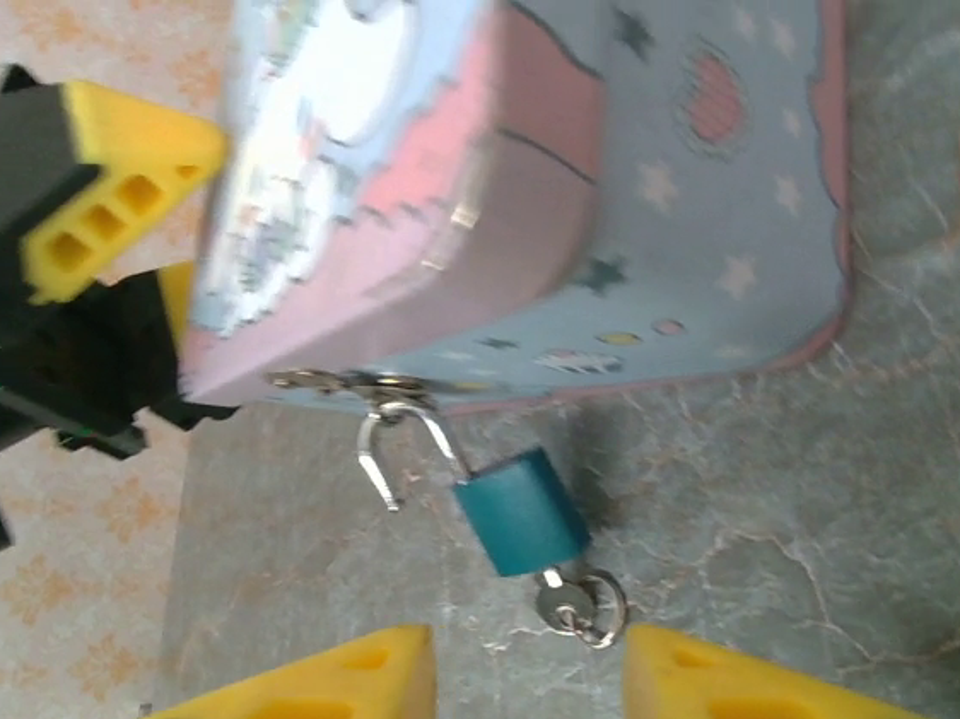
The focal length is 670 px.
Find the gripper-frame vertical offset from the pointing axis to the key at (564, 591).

Down: 30 mm

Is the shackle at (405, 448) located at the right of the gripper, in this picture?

Nope

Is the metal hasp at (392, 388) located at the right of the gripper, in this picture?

Nope

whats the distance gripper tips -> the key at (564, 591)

56 mm

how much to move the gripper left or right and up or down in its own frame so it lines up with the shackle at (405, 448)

Left: 44 mm; down: 46 mm

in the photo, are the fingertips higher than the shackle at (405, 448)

Nope

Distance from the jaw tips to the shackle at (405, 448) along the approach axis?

139 mm

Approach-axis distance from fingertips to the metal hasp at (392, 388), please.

63 mm

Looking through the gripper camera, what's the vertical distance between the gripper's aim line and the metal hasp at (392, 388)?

Up: 12 mm

